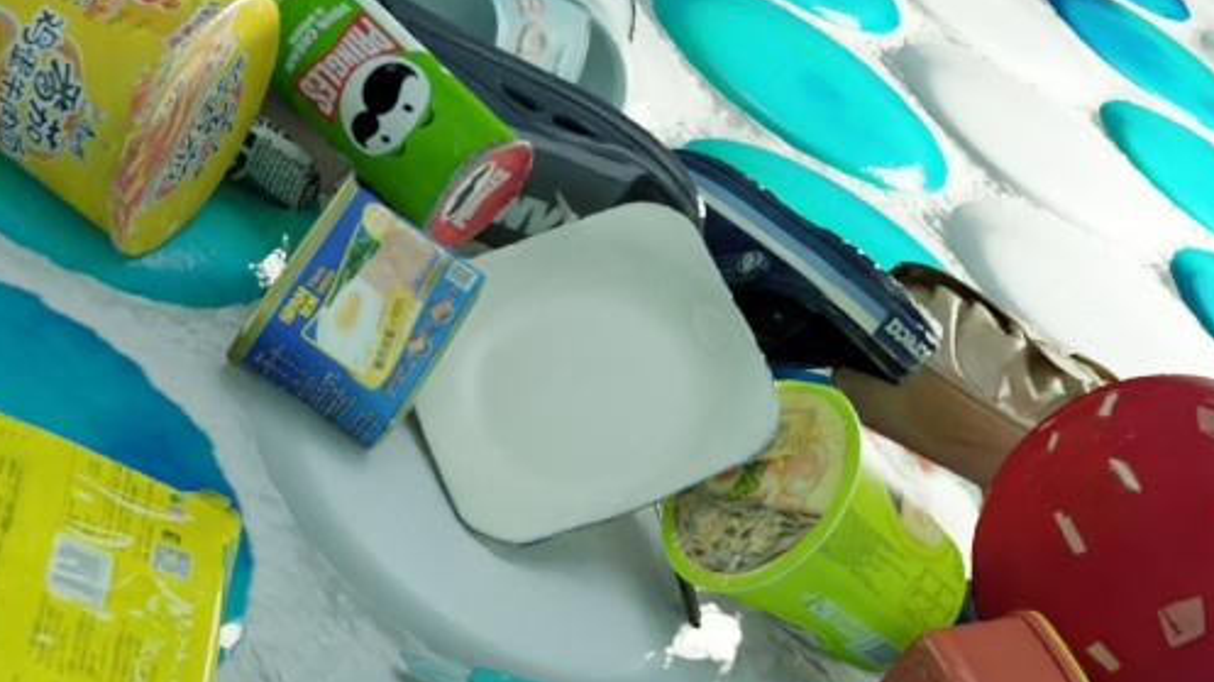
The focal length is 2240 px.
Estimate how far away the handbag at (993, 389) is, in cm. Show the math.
Edge pixels: (895, 266), (1096, 388)
True size ≈ 13.9 cm
Apparent size = √((1096 − 895)² + (388 − 266)²) = 235 px
Depth = focal length × true size / apparent size = 2240 × 13.9 / 235 = 132.5 cm
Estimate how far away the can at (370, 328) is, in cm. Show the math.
Edge pixels: (417, 228), (299, 402)
True size ≈ 9.8 cm
Apparent size = √((417 − 299)² + (402 − 228)²) = 210 px
Depth = focal length × true size / apparent size = 2240 × 9.8 / 210 = 104.5 cm
